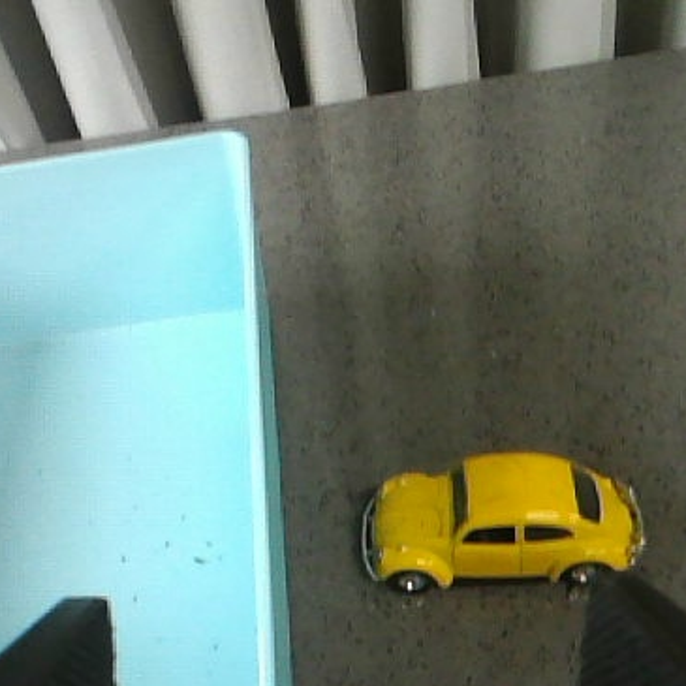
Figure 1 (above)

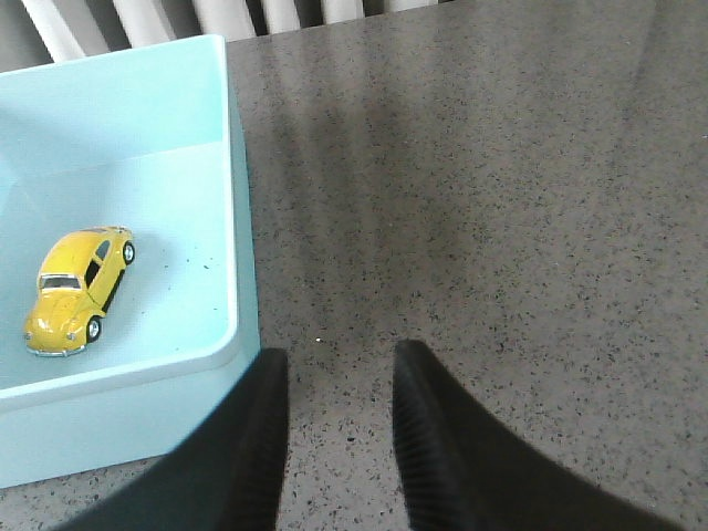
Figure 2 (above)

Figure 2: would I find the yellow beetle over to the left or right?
Left.
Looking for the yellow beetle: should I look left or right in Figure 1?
Right.
